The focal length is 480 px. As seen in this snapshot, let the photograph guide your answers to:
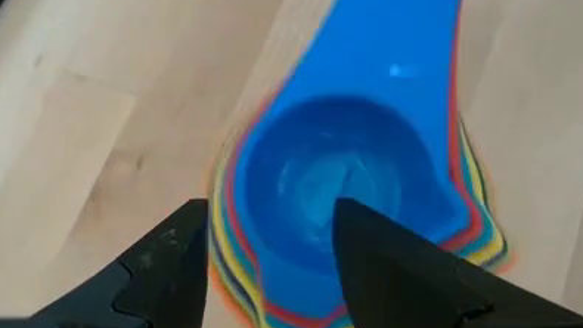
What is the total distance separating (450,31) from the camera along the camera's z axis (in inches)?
5.51

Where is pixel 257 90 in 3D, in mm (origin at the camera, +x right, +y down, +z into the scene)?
(-16, -33, 216)

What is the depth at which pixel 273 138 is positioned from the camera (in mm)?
131

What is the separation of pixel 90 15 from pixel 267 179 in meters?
0.170

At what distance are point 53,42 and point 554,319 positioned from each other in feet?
0.821

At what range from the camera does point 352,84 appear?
131 millimetres

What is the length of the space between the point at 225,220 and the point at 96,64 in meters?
0.145

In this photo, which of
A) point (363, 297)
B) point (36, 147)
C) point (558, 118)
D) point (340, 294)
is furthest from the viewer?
point (36, 147)

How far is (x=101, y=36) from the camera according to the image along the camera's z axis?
0.773ft

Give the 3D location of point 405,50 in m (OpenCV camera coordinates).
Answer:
(0.031, -0.031, 0.135)

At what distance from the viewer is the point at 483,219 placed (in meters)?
0.124

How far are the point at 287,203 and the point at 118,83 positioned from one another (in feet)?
0.444

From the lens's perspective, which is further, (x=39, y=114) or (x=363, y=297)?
(x=39, y=114)

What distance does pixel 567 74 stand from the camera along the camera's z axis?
0.202m

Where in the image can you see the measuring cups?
(340, 194)

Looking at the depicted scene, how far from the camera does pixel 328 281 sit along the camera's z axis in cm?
12.1

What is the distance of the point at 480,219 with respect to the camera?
123 mm

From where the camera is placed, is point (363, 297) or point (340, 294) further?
point (340, 294)
